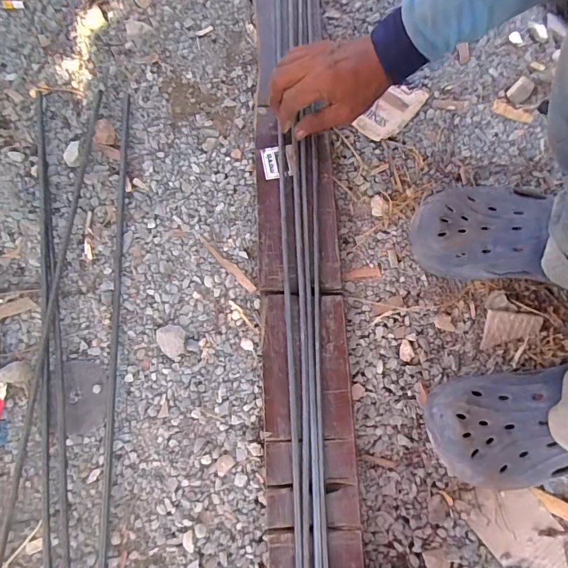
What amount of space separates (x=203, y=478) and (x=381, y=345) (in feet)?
0.771

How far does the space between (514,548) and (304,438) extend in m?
0.235

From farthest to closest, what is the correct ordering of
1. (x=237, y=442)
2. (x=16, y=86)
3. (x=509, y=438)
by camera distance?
(x=16, y=86) → (x=237, y=442) → (x=509, y=438)

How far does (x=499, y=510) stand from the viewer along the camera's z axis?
42.1cm

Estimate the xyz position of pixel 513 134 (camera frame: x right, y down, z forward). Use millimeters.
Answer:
(299, -195, 539)

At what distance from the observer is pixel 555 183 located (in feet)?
1.693

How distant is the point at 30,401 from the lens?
0.441 meters

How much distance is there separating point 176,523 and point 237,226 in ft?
1.055

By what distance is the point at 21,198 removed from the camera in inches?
19.45

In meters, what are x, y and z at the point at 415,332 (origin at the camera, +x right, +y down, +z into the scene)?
(0.147, 0.054, 0.463)

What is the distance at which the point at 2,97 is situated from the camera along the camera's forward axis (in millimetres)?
524

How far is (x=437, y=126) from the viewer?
1.758 ft

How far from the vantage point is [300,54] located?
0.434 m

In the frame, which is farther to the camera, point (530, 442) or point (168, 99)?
point (168, 99)

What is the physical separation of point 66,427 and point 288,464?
0.236 m

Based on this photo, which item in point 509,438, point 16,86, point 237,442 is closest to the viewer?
point 509,438

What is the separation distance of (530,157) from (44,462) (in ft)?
2.191

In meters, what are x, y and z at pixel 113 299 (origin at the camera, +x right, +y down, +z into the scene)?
(-0.193, 0.018, 0.469)

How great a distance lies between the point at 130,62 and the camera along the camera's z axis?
55.0 centimetres

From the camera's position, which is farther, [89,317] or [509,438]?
[89,317]

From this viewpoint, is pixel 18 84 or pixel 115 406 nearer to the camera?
pixel 115 406

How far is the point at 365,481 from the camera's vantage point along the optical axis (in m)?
0.432

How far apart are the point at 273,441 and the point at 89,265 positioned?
0.286 m
